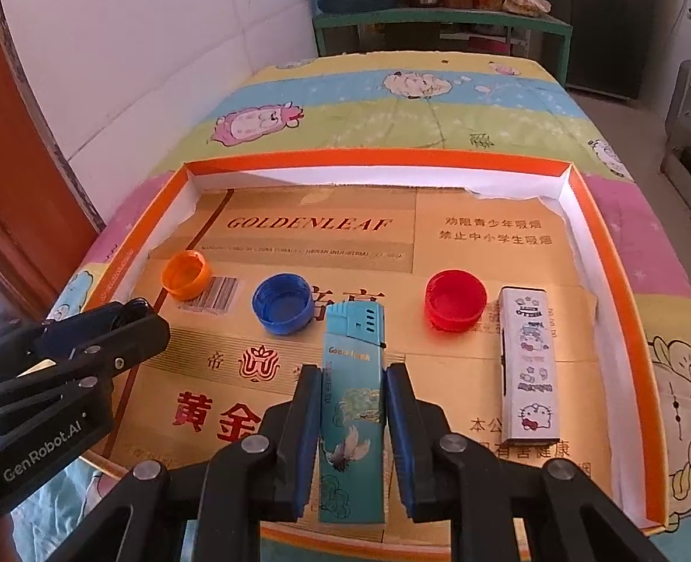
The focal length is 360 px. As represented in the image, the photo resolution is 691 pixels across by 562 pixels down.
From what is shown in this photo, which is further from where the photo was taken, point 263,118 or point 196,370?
point 263,118

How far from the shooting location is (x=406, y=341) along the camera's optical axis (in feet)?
0.56

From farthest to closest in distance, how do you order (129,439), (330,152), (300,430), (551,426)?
(330,152) → (129,439) → (551,426) → (300,430)

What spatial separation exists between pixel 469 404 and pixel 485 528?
10.3 centimetres

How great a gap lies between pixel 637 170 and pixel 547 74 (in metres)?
1.11

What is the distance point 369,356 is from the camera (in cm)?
12.1

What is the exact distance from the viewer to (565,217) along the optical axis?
8.19 inches

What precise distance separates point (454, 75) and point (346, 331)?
1.436 ft

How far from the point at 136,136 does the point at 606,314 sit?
1.477ft

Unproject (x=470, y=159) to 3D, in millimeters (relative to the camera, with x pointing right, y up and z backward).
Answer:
(84, 83, -223)

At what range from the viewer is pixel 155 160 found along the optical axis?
0.37 m

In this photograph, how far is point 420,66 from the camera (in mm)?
449

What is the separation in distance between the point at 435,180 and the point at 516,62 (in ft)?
1.38

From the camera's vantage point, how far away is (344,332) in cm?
12.8

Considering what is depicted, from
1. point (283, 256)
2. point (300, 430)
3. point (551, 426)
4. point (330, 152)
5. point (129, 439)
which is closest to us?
point (300, 430)

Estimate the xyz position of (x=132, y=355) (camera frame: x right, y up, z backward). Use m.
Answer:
(-0.093, -0.032, -0.134)

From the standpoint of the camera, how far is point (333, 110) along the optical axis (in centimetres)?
36.5

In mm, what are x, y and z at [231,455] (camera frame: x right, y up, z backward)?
(-26, -39, -71)

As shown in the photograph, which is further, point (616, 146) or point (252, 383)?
point (616, 146)

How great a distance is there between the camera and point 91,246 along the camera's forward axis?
0.28m

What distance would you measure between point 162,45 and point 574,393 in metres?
0.53

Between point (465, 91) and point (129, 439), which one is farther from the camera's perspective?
point (465, 91)

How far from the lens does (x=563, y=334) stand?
159 mm
